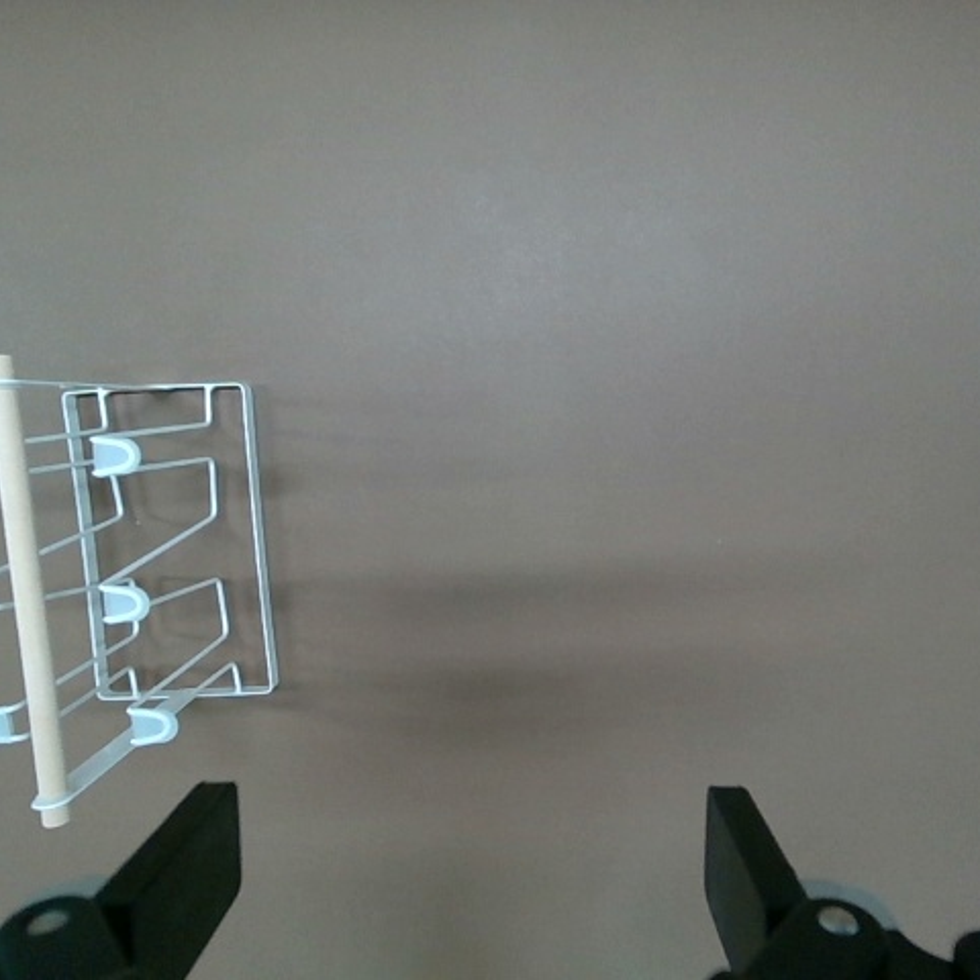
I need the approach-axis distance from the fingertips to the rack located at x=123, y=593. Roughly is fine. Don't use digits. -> Two hundred fifty-eight millimetres
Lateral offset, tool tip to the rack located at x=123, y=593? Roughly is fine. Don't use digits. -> Left: two hundred seven millimetres
